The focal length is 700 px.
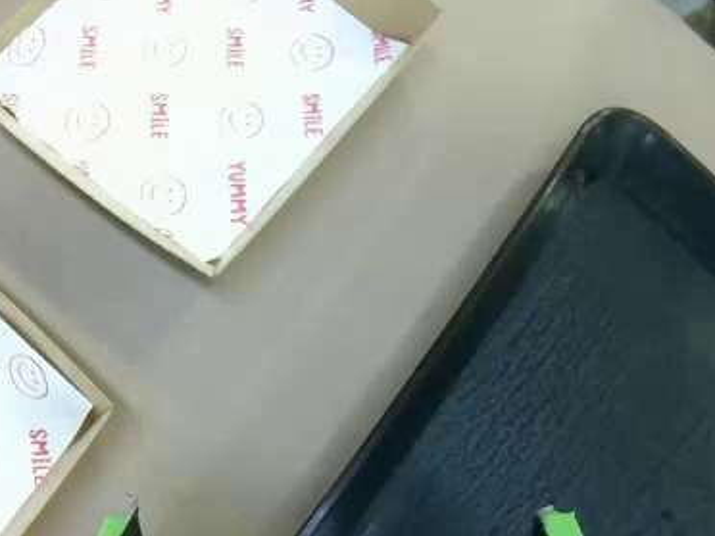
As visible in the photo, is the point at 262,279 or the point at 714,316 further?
the point at 714,316

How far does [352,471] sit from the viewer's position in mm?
229

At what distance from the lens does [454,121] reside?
0.292 m

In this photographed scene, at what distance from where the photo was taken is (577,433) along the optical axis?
26.1 cm

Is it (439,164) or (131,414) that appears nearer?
(131,414)

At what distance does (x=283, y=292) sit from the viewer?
0.260m

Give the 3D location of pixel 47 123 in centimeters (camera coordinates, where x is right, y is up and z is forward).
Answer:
(-12.5, 6.1, 26.2)

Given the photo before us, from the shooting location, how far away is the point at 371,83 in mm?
290

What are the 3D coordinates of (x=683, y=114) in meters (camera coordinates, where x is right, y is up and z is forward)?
(0.163, 0.080, 0.320)

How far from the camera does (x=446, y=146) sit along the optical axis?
0.288 meters

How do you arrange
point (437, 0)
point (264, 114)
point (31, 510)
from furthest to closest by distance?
1. point (437, 0)
2. point (264, 114)
3. point (31, 510)

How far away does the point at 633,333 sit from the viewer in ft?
0.910

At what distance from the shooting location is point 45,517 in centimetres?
22.3

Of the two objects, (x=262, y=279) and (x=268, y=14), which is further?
(x=268, y=14)

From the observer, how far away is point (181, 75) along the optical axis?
0.277 metres

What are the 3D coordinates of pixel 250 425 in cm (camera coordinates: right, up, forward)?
(-3.9, -5.7, 24.5)

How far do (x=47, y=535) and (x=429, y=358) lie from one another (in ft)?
0.504

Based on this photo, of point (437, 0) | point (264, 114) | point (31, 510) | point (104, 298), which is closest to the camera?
point (31, 510)

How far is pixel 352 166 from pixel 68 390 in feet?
0.459

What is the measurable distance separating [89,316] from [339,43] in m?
0.155

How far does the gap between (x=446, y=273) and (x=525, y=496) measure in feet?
0.302

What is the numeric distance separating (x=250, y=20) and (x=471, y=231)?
0.132 metres

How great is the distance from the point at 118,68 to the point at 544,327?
0.205 metres
